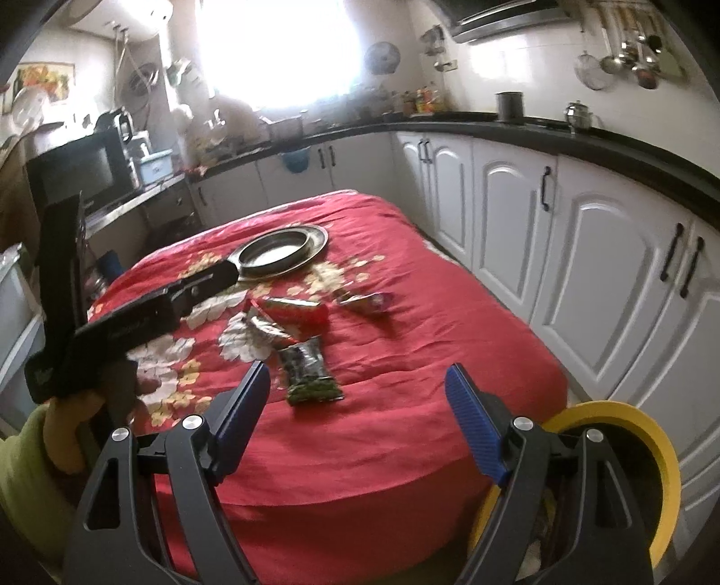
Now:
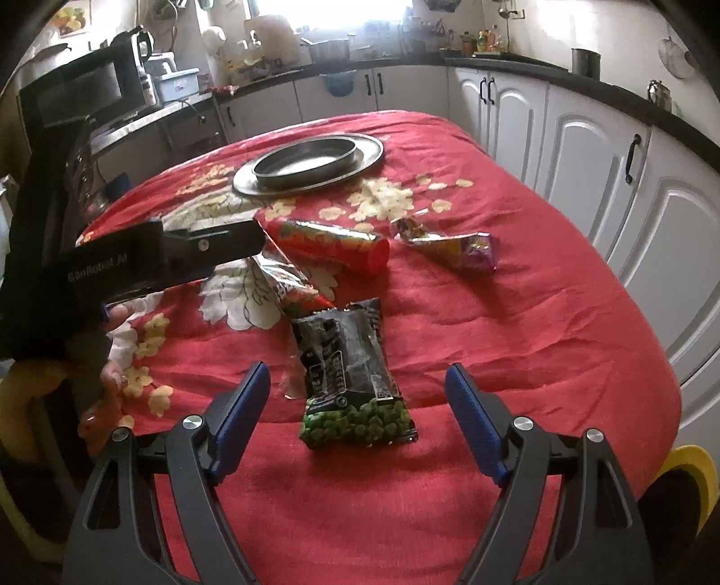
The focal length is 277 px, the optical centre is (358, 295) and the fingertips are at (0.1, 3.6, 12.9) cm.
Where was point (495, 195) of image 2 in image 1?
[398, 262]
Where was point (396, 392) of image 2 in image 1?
[331, 375]
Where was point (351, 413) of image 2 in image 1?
[309, 384]
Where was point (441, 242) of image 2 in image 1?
[358, 301]
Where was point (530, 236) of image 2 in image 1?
[417, 287]
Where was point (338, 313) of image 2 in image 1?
[301, 344]
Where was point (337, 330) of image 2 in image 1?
[301, 350]
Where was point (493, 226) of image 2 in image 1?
[393, 284]
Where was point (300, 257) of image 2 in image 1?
[278, 319]
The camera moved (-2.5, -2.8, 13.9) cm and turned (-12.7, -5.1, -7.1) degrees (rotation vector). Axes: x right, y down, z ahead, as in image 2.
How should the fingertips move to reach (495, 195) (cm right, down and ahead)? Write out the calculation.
In image 1: (398, 262)
Lens distortion: too large to triangulate
Depth by eye ≈ 21.7 cm
Right of the camera ≈ 12.5 cm
Down from the camera ≈ -9.2 cm
From the fingertips = (right, down, depth) - fingertips = (12.5, -9.2, 21.7) - (0.1, 3.6, 12.9) = (12.4, -12.8, 8.8) cm
Between the fingers? no
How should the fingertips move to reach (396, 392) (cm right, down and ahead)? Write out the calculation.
In image 1: (331, 375)
Lens distortion: small
Corrected for the turn = (331, 375) rotated by (12.7, 5.1, 7.1) degrees = (351, 309)
Disparity in y = 309 - 392 = -83 px
Pixels from centre = 309 - 295 = 14 px
Depth = (focal length * move down - pixels from centre * move ahead) / disparity = (277 * (-2.8) - 14 * 13.9) / (-83) = (-775.6 - 194.6) / (-83) = -970.2 / (-83) = 11.7 cm
Right of the camera ≈ 1.7 cm
Down from the camera ≈ 4.3 cm
From the fingertips = (right, down, depth) - fingertips = (1.7, 4.3, 11.7) - (0.1, 3.6, 12.9) = (1.6, 0.7, -1.2) cm
Between the fingers? yes
